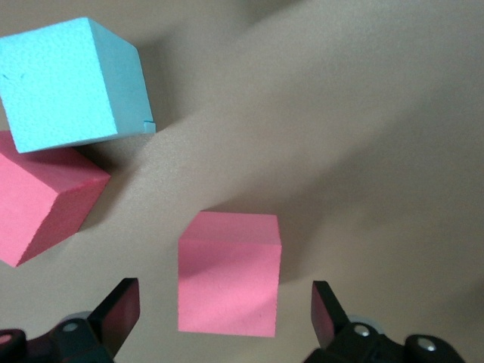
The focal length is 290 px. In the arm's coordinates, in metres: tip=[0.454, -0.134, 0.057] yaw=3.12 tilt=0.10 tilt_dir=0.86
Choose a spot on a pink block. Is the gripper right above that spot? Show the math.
Pink block: pixel (229, 251)
Where the gripper would land: (227, 288)
Offset right in the picture: about 0.002 m
Offset up in the picture: about 0.023 m
Picture right, in the arm's axes = (cos(yaw), sin(yaw)) = (cos(3.12), sin(3.12)) = (-1.000, 0.022)
Picture up, in the arm's axes = (-sin(yaw), cos(yaw)) = (-0.022, -1.000)
Move = offset right * picture right + offset up * picture up = 0.002 * (-1.000, 0.022) + 0.023 * (-0.022, -1.000) = (-0.003, -0.023) m
Target = tip + move = (0.454, -0.134) + (-0.003, -0.023) = (0.451, -0.157) m
Length of the move = sqrt((-0.003)^2 + (-0.023)^2) = 0.023 m
Lined up (within 0.02 m)? 0.023 >= 0.02, so no
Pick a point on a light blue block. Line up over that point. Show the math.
Light blue block: pixel (72, 88)
Where the gripper would land: (227, 288)
Offset right in the picture: about -0.078 m
Offset up in the picture: about 0.114 m
Picture right, in the arm's axes = (cos(yaw), sin(yaw)) = (cos(3.12), sin(3.12)) = (-1.000, 0.022)
Picture up, in the arm's axes = (-sin(yaw), cos(yaw)) = (-0.022, -1.000)
Move = offset right * picture right + offset up * picture up = -0.078 * (-1.000, 0.022) + 0.114 * (-0.022, -1.000) = (0.075, -0.116) m
Target = tip + move = (0.454, -0.134) + (0.075, -0.116) = (0.529, -0.250) m
Length of the move = sqrt(0.075^2 + (-0.116)^2) = 0.138 m
Lined up already (within 0.02 m)? 0.138 >= 0.02, so no
